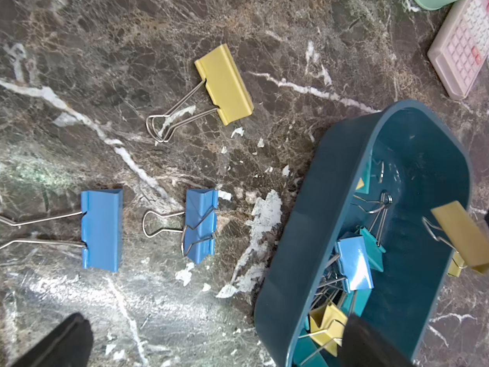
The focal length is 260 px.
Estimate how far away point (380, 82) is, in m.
0.281
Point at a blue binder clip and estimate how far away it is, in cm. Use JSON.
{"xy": [101, 210], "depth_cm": 17.4}
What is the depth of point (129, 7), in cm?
17.7
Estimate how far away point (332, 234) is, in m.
0.186
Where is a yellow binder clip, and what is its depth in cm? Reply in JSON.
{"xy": [215, 67], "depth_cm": 19.2}
